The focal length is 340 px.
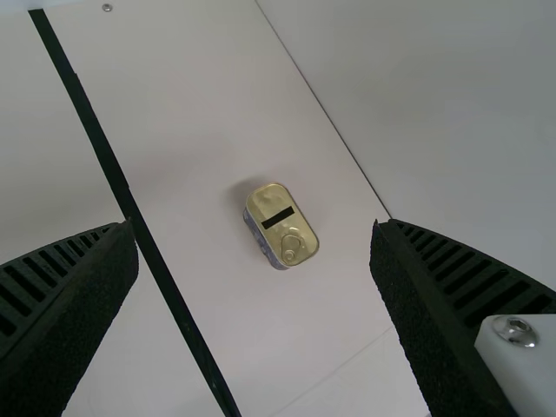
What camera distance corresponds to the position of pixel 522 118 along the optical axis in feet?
0.99

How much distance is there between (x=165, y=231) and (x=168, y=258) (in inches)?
1.30

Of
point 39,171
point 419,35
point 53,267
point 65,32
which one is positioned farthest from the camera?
point 65,32

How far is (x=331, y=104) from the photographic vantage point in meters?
0.51

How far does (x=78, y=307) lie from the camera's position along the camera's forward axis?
0.08 m

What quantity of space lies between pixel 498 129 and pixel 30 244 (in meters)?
0.50

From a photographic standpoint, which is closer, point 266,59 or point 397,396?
point 397,396

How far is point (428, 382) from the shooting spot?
0.241 ft

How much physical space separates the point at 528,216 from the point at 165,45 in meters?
0.51

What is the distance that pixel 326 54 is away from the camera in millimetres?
477

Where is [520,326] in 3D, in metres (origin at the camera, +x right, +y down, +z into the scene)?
(0.045, 0.022, 0.062)

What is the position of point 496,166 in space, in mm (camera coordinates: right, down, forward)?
(220, -42, 341)

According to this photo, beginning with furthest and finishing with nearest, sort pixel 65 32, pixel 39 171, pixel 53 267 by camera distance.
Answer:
pixel 65 32
pixel 39 171
pixel 53 267

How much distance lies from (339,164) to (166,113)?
0.832 feet

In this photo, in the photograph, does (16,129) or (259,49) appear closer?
(16,129)

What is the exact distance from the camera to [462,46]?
31.9 centimetres

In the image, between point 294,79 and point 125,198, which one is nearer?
point 125,198

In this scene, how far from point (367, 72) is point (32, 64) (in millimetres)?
431

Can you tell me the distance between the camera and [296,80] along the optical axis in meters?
0.53

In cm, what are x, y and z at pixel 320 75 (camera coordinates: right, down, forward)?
(6.2, -19.7, 50.6)

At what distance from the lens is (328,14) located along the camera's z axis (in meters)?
0.44

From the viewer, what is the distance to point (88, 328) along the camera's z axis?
0.273 ft

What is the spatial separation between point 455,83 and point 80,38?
1.579 ft
